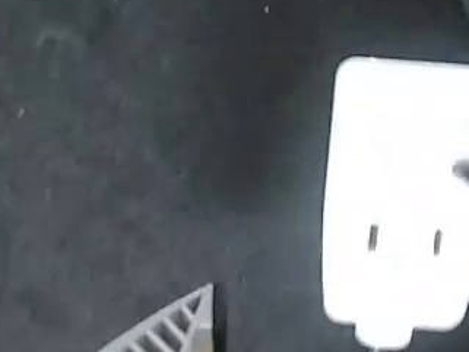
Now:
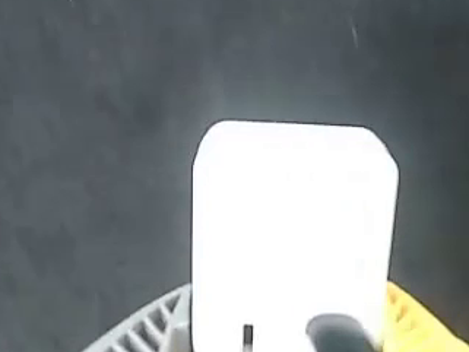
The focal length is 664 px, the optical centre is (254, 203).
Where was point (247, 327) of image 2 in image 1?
moved
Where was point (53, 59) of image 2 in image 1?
out of view
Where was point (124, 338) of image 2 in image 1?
on the gripper
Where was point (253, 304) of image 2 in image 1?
moved
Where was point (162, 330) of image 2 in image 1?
on the gripper
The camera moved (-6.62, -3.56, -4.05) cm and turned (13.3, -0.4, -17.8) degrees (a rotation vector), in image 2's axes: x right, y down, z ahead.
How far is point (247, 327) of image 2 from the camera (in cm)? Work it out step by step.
Match in image 1: it moved, so can't triangulate
Estimated depth ~ 11.0 cm
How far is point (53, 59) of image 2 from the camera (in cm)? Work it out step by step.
Match in image 1: out of view, so can't triangulate
Estimated depth ~ 18.6 cm
